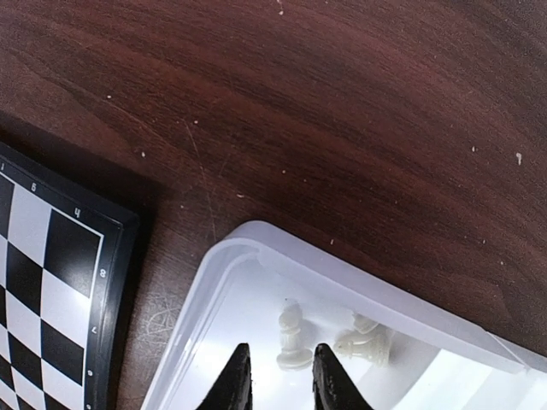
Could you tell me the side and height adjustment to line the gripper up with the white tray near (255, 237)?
Left by 0.8 cm, up by 4.6 cm
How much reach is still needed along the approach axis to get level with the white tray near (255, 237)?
0.7 cm
